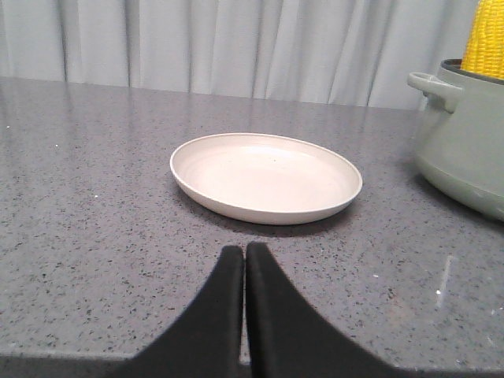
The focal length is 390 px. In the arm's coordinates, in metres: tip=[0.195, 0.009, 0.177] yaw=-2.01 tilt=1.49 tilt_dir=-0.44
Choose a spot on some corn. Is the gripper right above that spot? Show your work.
Corn: pixel (483, 57)
Where the gripper would land: (233, 357)
Gap right in the image ≈ 0.248 m
Gap up in the image ≈ 0.314 m
Image right, in the arm's axes = (cos(yaw), sin(yaw)) = (cos(-2.01), sin(-2.01)) = (-0.425, -0.905)
Image up, in the arm's axes = (-sin(yaw), cos(yaw)) = (0.905, -0.425)
Move = gap right × image right + gap up × image up = 0.248 × (-0.425, -0.905) + 0.314 × (0.905, -0.425) = (0.179, -0.358) m
New position = tip + move = (0.195, 0.009) + (0.179, -0.358) = (0.374, -0.349) m
Length of the move = √(0.179² + (-0.358)²) = 0.400 m
Lined up (within 0.02 m)? 0.400 ≥ 0.02, so no
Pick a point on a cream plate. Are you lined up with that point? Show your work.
Cream plate: pixel (263, 179)
Where the gripper would land: (233, 357)
Gap right in the image ≈ 0.036 m
Gap up in the image ≈ 0.285 m
Image right, in the arm's axes = (cos(yaw), sin(yaw)) = (cos(-2.01), sin(-2.01)) = (-0.425, -0.905)
Image up, in the arm's axes = (-sin(yaw), cos(yaw)) = (0.905, -0.425)
Move = gap right × image right + gap up × image up = 0.036 × (-0.425, -0.905) + 0.285 × (0.905, -0.425) = (0.243, -0.154) m
New position = tip + move = (0.195, 0.009) + (0.243, -0.154) = (0.438, -0.145) m
Length of the move = √(0.243² + (-0.154)²) = 0.288 m
Lined up (within 0.02 m)? 0.288 ≥ 0.02, so no
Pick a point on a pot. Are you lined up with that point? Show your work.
Pot: pixel (459, 138)
Where the gripper would land: (233, 357)
Gap right in the image ≈ 0.220 m
Gap up in the image ≈ 0.263 m
Image right, in the arm's axes = (cos(yaw), sin(yaw)) = (cos(-2.01), sin(-2.01)) = (-0.425, -0.905)
Image up, in the arm's axes = (-sin(yaw), cos(yaw)) = (0.905, -0.425)
Move = gap right × image right + gap up × image up = 0.220 × (-0.425, -0.905) + 0.263 × (0.905, -0.425) = (0.145, -0.311) m
New position = tip + move = (0.195, 0.009) + (0.145, -0.311) = (0.340, -0.302) m
Length of the move = √(0.145² + (-0.311)²) = 0.343 m
Lined up (within 0.02 m)? 0.343 ≥ 0.02, so no
